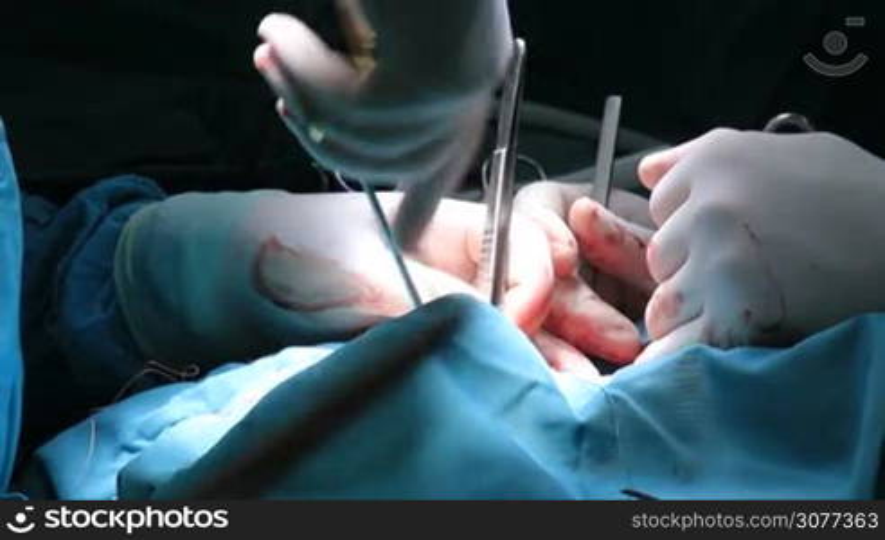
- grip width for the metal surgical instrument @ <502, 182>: 11 millimetres
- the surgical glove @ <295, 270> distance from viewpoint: 815 millimetres
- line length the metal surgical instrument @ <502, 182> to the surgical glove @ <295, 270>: 108 millimetres
